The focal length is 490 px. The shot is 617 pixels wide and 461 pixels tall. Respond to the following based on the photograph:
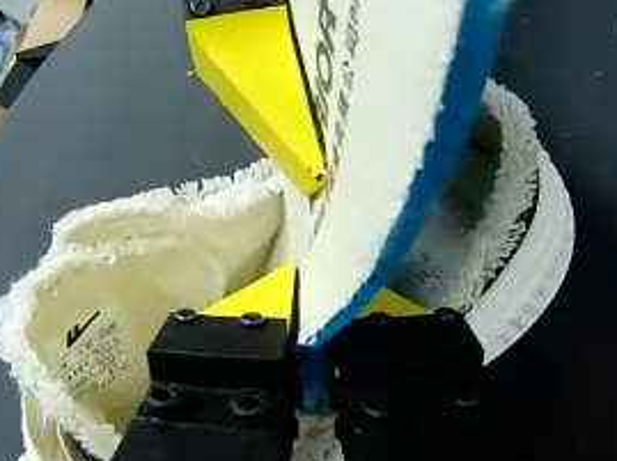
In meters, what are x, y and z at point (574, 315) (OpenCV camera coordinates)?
(0.081, 0.031, 0.135)

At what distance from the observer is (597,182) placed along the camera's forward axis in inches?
5.52

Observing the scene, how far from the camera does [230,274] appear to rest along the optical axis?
0.145 m

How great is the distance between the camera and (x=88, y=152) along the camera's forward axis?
36.8 cm

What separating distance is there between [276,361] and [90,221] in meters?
0.066

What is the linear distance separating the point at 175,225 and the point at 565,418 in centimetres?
12.8

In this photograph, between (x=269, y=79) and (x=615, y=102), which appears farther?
(x=615, y=102)

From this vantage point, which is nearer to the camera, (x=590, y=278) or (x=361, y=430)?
(x=361, y=430)

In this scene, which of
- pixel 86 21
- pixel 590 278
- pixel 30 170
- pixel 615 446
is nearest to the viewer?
pixel 615 446

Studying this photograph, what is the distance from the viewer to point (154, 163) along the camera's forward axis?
29.7 cm

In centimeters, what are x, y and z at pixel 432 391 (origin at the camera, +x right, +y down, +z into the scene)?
(2.0, 2.8, 7.8)

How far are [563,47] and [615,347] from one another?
0.112 m

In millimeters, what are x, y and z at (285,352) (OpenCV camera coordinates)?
(-4, 22, 84)

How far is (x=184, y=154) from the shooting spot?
11.07 inches

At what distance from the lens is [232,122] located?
0.860 ft

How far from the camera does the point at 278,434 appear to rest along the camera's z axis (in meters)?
0.075

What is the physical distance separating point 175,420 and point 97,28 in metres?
0.518

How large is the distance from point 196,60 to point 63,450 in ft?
0.433

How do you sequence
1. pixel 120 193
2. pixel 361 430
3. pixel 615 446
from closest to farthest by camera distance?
pixel 361 430 → pixel 615 446 → pixel 120 193

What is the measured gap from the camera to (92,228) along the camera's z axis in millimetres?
118

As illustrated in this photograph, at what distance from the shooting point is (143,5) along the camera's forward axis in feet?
1.352

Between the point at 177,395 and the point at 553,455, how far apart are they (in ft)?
0.376

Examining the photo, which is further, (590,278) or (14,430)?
(14,430)
